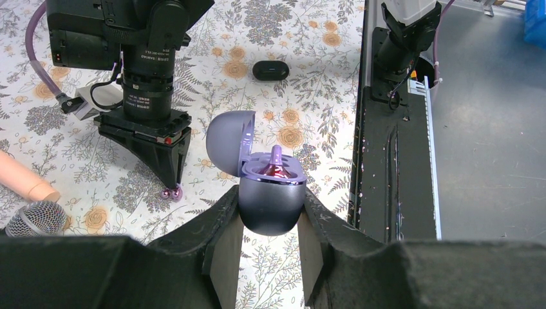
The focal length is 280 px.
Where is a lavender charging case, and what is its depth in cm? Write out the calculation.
Pixel: (272, 196)
Edge pixels: (229, 112), (290, 229)
Size in pixels = sqrt((290 - 229)**2 + (229 - 112)**2) = 132 px
Real size ~ 5.3 cm
Depth = focal length * real size / size in pixels = 280 * 5.3 / 132 = 11.2 cm
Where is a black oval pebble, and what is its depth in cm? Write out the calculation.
Pixel: (268, 70)
Edge pixels: (252, 70), (288, 70)
Size in pixels = 288 - 252 = 36 px
Real size ~ 6.5 cm
Depth = focal length * real size / size in pixels = 280 * 6.5 / 36 = 50.6 cm
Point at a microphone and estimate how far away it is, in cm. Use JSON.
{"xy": [38, 220], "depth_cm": 32.6}
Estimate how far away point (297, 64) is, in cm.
53.9
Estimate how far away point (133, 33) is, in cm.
27.4
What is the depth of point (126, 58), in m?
0.305
